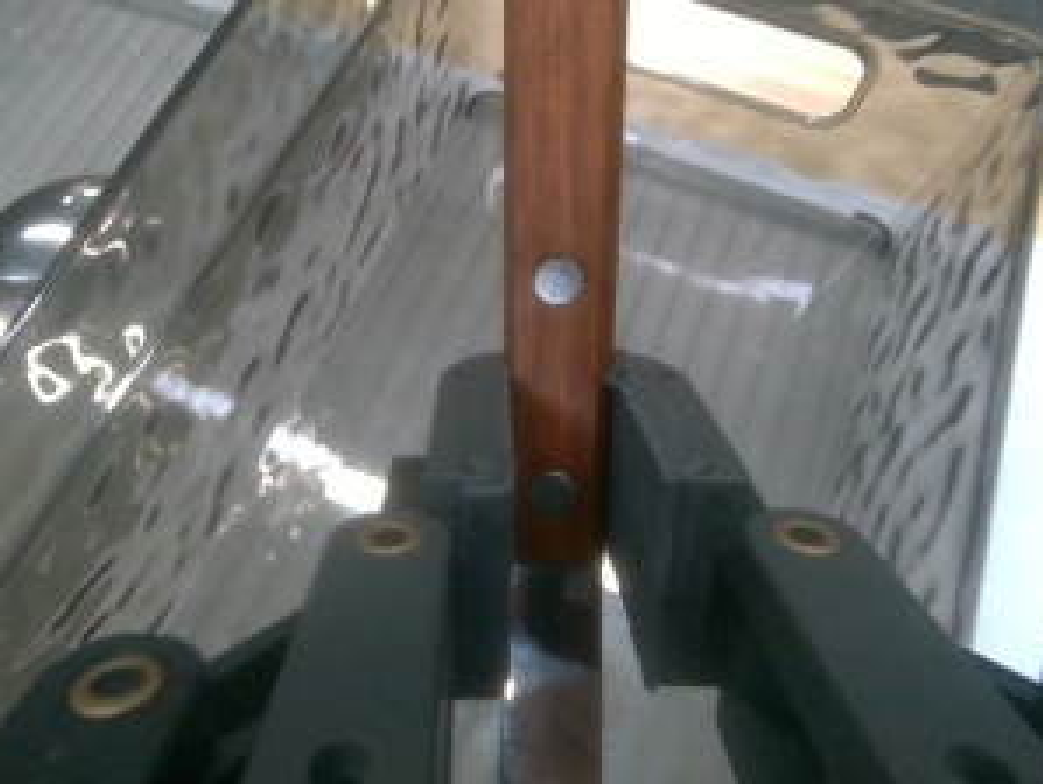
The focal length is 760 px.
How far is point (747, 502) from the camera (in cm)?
7.1
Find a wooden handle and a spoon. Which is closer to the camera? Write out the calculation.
Wooden handle: pixel (558, 337), depth ≈ 8.2 cm
Spoon: pixel (22, 239), depth ≈ 23.5 cm
Comparison: 8.2 < 23.5
Answer: wooden handle
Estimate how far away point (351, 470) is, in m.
0.21
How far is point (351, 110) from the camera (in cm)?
18.5
